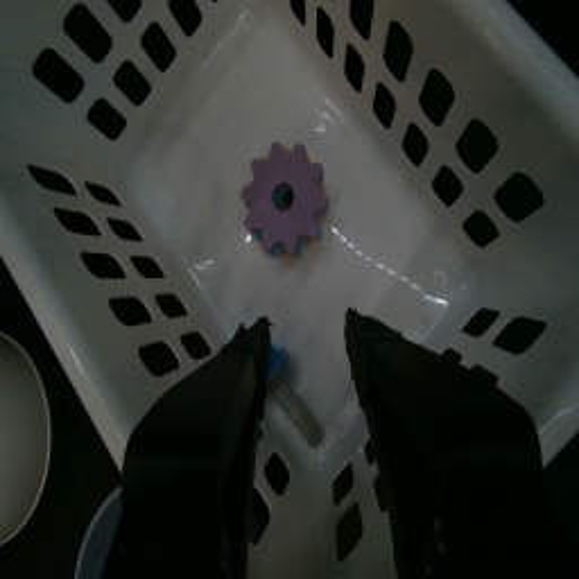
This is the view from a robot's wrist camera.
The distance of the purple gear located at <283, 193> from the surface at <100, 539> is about 19.8 cm.
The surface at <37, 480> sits 25.6 cm from the camera.
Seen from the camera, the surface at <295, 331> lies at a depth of 23.3 cm.
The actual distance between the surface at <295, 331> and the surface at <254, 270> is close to 4.1 cm.
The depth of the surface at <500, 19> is 12.1 cm.
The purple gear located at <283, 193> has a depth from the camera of 23.0 cm.
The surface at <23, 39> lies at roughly 17.9 cm from the camera.
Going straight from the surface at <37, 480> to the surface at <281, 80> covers 27.8 cm.
